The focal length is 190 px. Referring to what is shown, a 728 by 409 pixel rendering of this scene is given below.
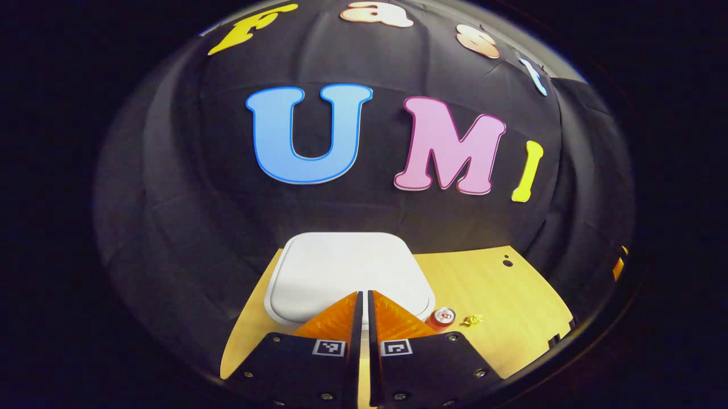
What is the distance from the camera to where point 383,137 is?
1.458 ft

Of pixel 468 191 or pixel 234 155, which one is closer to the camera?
pixel 234 155

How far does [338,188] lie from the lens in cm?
51.1

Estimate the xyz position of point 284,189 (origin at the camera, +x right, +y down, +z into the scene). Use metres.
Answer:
(-0.229, -0.067, 0.491)

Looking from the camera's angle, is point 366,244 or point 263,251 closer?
point 366,244

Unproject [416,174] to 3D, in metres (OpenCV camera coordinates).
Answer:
(0.151, -0.117, 0.501)

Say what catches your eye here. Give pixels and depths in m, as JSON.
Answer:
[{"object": "white desktop bin", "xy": [347, 272], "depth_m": 0.217}, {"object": "small crumpled yellow paper", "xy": [472, 320], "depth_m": 0.345}, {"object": "red pop can", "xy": [442, 317], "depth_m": 0.322}]

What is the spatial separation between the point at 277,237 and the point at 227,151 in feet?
1.201

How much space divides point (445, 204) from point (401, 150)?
257 millimetres

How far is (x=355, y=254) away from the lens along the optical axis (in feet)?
0.845

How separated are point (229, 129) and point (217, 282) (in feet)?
2.255

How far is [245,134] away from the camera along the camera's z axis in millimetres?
383

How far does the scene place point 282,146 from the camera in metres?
0.417

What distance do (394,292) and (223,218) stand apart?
63.4cm

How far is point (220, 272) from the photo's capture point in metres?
0.557

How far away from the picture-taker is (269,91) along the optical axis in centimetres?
33.1

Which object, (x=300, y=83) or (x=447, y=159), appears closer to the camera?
(x=300, y=83)

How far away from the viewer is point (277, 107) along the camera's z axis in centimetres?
35.7
